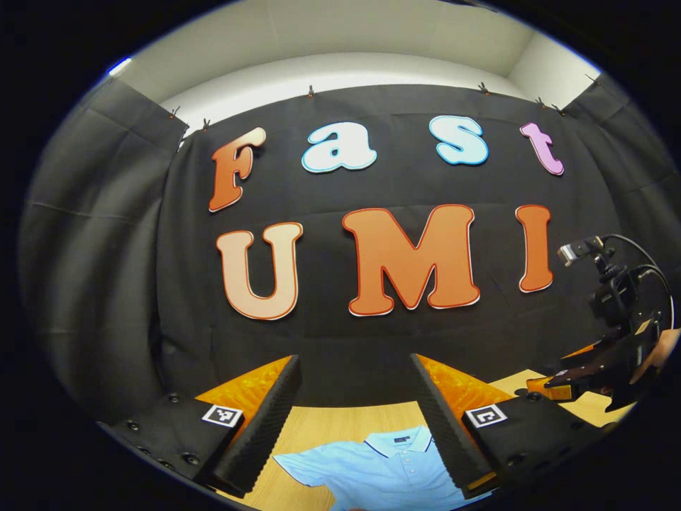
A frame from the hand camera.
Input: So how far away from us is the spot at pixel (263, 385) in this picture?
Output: 10.3 cm
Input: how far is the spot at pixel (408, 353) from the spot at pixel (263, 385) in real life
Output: 61.5 cm
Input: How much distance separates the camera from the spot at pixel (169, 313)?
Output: 62.0 cm
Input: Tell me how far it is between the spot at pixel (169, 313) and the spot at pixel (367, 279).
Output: 71.4 cm
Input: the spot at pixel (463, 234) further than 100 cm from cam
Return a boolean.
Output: False
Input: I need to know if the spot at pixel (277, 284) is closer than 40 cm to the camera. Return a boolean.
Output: False
